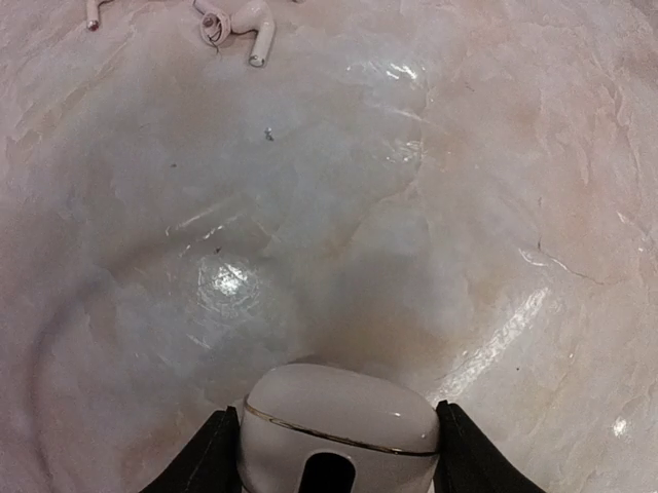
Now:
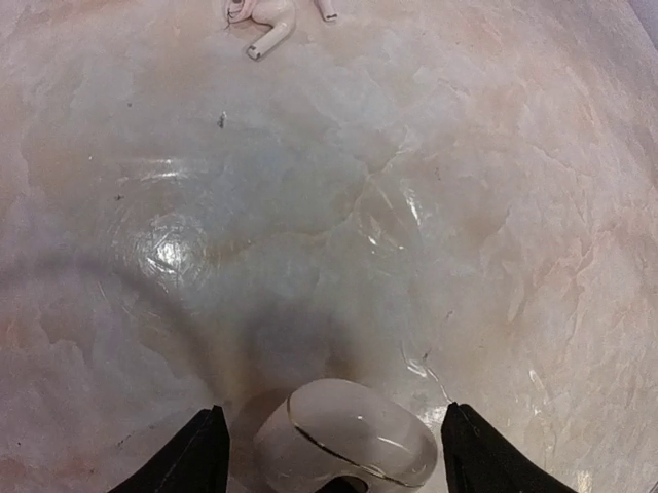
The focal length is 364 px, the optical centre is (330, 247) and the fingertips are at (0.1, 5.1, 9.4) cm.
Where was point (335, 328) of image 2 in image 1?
[463, 258]
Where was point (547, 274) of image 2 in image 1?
[595, 129]
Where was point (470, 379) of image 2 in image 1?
[580, 246]
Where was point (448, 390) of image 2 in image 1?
[568, 264]
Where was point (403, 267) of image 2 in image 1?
[486, 180]
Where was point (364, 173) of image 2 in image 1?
[414, 116]
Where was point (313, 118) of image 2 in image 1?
[344, 91]
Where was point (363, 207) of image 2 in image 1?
[429, 146]
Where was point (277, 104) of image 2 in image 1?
[306, 95]
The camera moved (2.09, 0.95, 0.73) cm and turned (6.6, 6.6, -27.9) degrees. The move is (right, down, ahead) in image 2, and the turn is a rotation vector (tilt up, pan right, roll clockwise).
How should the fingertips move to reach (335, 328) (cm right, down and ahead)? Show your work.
Match in image 1: (463, 258)
Lens distortion: too large to triangulate
Depth: about 12.2 cm
Right of the camera = (x - centre x) * depth / focal length = (335 - 330) * 12.2 / 364 = 0.2 cm
Down from the camera = (y - centre y) * depth / focal length = (328 - 247) * 12.2 / 364 = 2.7 cm
From the fingertips = (right, down, depth) - fingertips = (0.2, 2.7, 12.2) - (0.1, 5.1, 9.4) = (0.1, -2.4, 2.8) cm
Is that point where the fingertips would close? no
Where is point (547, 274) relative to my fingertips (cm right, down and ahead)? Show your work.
Match in image 1: (595, 129)
Lens distortion: noticeable, but triangulation still works here
Corrected for the turn = (595, 129) rotated by (-6.6, -6.6, 27.9) degrees = (547, 294)
Disparity in y = 294 - 274 = 20 px
Pixels from centre = 294 - 247 = 47 px
Depth = (focal length * move down - pixels from centre * move ahead) / disparity = (364 * 0.95 - 47 * 0.73) / 20 = (345.8 - 34.31) / 20 = 311.49 / 20 = 15.6 cm
Right of the camera: about 10.6 cm
Down from the camera: about 1.4 cm
From the fingertips = (right, down, depth) - fingertips = (10.6, 1.4, 15.6) - (0.1, 5.1, 9.4) = (10.5, -3.7, 6.2) cm
Is that point where the fingertips would close? no
